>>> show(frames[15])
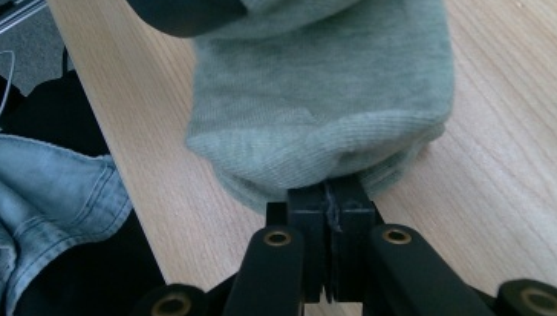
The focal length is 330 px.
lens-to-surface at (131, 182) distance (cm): 13.1
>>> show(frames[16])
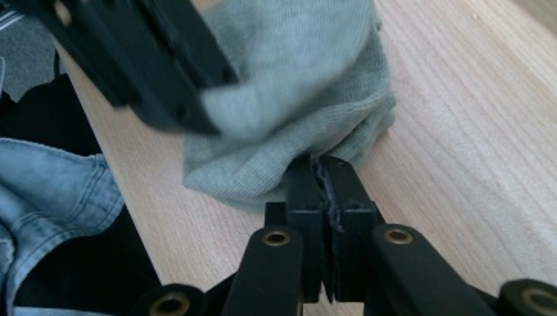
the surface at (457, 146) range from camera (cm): 11.9
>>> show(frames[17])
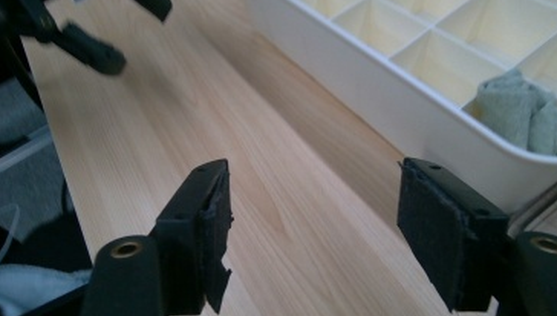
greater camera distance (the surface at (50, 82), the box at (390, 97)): surface at (50, 82)
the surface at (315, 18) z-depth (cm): 20.5
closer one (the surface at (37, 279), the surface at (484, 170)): surface at (484, 170)
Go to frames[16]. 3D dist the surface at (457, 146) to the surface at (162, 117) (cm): 10.0
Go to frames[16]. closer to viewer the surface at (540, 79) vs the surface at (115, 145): surface at (540, 79)
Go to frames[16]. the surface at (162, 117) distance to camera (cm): 8.4
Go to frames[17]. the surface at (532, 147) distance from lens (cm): 17.0
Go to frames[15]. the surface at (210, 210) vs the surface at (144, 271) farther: surface at (144, 271)
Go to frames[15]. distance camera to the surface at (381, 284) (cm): 6.0
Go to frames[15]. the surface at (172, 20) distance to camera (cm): 6.7
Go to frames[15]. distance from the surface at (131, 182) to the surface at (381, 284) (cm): 10.5
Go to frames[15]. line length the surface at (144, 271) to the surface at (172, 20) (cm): 18.7
